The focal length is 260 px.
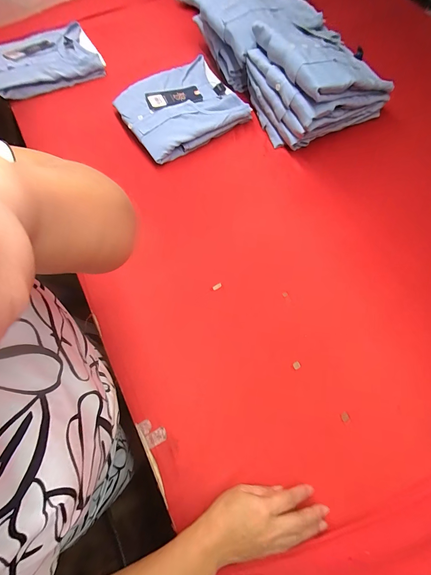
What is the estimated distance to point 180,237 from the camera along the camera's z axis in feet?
1.777

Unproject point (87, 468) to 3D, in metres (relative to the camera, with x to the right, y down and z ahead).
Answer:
(-0.120, 0.170, 0.237)

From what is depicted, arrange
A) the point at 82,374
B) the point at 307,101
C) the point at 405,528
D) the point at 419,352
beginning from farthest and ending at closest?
the point at 307,101, the point at 419,352, the point at 405,528, the point at 82,374

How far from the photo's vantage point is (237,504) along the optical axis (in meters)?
0.311

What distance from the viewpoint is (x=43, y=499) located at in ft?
0.566

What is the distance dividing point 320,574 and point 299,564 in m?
0.027

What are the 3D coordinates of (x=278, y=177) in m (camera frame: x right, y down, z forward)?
(0.134, -0.232, 0.549)

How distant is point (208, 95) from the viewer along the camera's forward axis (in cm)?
60.5

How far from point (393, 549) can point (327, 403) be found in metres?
0.184

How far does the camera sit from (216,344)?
1.739 feet

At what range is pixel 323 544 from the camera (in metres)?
0.316

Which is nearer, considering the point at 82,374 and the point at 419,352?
the point at 82,374

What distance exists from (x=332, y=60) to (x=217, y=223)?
368mm

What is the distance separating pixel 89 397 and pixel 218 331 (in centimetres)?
30.1

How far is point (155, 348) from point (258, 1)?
0.788 m

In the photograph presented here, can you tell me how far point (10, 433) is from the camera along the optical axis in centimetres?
17.2

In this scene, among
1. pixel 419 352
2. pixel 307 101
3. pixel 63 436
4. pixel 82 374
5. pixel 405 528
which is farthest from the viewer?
pixel 307 101

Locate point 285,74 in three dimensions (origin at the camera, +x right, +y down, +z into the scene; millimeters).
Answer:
(135, -406, 502)

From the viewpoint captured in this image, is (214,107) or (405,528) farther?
(214,107)

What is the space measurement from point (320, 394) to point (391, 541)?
0.193 metres

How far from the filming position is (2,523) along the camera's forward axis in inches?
5.88

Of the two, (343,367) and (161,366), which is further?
(161,366)

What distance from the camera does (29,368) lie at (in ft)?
0.681
